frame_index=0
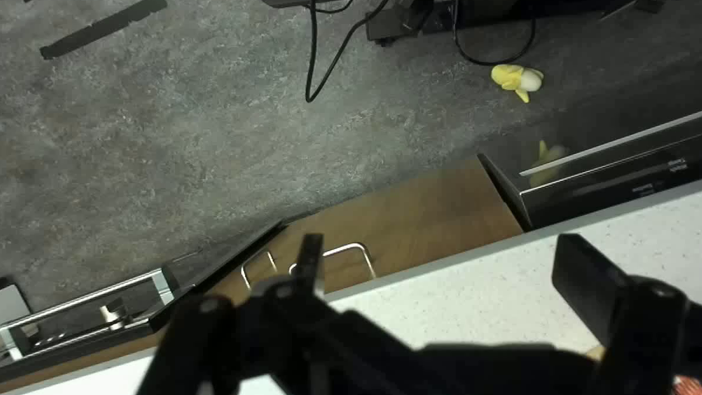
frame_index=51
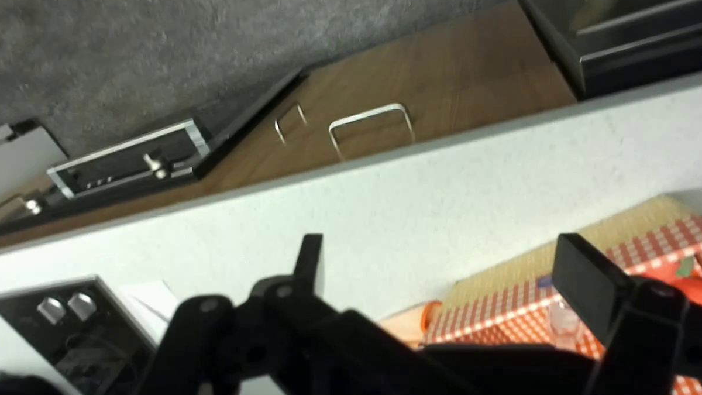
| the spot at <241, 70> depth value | 1352 millimetres |
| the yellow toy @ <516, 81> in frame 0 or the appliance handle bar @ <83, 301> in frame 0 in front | the appliance handle bar |
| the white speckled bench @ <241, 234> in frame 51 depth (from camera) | 542 millimetres |
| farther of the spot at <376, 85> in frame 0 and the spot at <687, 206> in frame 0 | the spot at <376, 85> in frame 0 |
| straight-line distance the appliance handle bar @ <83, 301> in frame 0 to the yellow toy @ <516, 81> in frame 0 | 1110 millimetres |
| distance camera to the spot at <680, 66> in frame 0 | 1041 millimetres |
